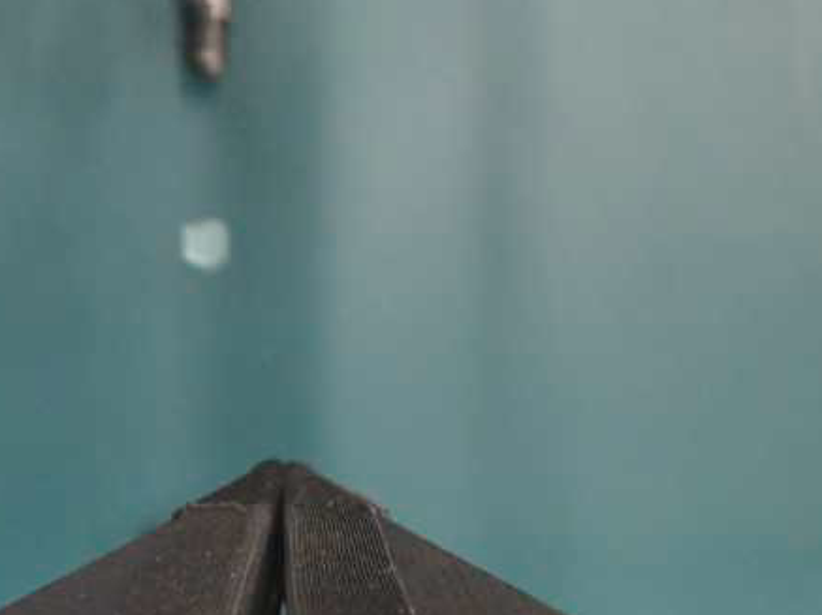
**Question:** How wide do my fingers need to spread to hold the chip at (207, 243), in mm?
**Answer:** Roughly 14 millimetres

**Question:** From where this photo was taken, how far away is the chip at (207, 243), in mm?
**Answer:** Roughly 324 millimetres

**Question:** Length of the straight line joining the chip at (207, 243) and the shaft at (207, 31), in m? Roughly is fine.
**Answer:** Roughly 0.07 metres

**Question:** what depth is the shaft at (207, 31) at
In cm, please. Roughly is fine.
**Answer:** Roughly 35 centimetres

